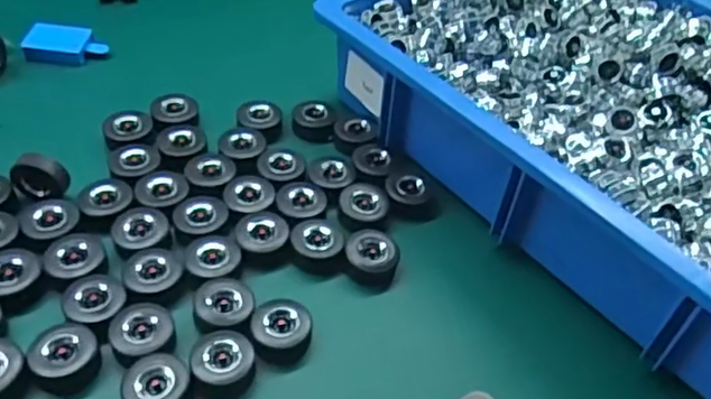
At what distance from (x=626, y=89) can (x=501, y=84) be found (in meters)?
0.10

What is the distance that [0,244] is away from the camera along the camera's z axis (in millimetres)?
434

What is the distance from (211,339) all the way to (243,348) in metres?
0.02

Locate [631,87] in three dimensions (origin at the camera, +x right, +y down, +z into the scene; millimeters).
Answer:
(217, -88, 529)

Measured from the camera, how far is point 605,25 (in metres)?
0.57

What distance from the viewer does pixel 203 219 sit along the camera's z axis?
465 mm

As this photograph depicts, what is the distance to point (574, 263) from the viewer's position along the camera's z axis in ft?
1.46

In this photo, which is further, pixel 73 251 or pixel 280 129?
pixel 280 129

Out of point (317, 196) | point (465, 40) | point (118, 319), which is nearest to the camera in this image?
point (118, 319)

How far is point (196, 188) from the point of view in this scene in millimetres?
484

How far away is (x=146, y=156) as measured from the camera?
0.50 meters

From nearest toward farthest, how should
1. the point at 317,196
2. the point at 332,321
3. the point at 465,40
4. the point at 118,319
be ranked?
the point at 118,319, the point at 332,321, the point at 317,196, the point at 465,40

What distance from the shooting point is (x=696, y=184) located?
45.5cm

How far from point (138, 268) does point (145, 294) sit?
0.02 m

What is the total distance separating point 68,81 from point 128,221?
195mm

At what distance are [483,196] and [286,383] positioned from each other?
0.19 meters

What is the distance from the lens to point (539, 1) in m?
0.57

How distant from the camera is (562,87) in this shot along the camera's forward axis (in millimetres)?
539

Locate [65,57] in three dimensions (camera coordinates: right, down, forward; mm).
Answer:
(-254, -124, 590)

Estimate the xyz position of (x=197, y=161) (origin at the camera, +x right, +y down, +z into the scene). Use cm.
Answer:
(-11.8, -2.8, 50.3)

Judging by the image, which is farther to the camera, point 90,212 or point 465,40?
point 465,40

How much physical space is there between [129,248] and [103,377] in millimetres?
87

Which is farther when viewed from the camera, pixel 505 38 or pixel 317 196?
pixel 505 38
